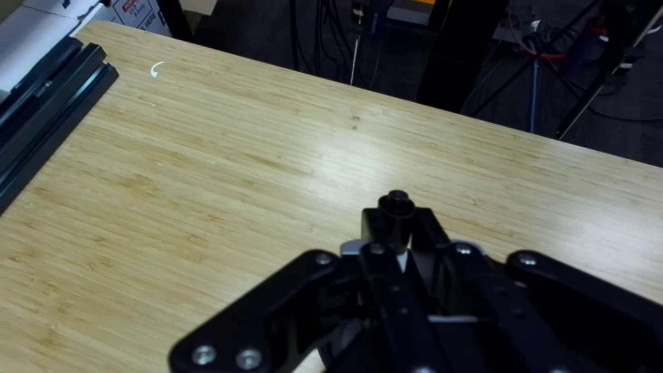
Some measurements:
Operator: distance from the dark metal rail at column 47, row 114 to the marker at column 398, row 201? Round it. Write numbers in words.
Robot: sixteen inches
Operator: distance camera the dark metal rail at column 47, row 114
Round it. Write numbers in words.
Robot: sixteen inches
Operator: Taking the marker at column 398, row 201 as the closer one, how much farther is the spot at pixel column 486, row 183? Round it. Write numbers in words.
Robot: nine inches
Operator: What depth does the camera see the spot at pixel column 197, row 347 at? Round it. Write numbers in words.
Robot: three inches
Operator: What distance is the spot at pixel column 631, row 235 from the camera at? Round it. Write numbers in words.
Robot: fourteen inches
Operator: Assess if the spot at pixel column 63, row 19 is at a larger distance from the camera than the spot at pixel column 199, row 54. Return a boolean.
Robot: true
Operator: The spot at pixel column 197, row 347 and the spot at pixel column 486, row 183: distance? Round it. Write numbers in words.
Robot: fourteen inches
